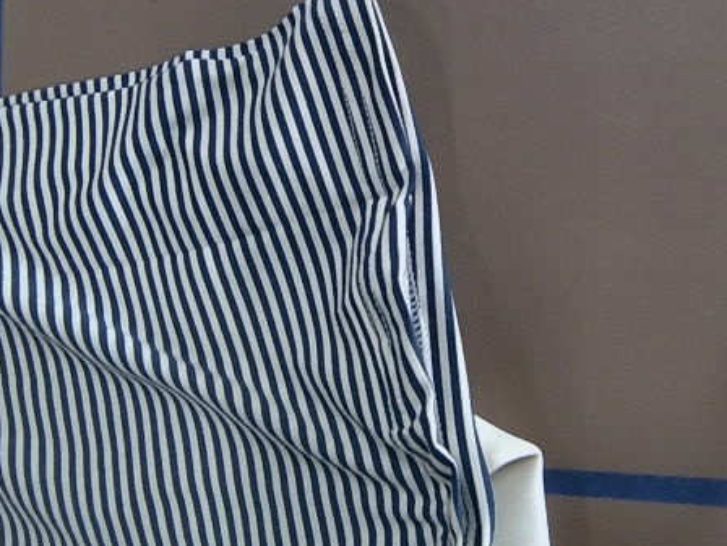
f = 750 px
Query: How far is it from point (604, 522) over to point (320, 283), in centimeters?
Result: 13.7 centimetres
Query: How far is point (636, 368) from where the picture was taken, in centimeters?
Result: 27.1 centimetres
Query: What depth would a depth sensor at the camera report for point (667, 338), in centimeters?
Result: 26.8 centimetres
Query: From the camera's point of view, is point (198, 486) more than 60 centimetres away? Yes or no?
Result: no
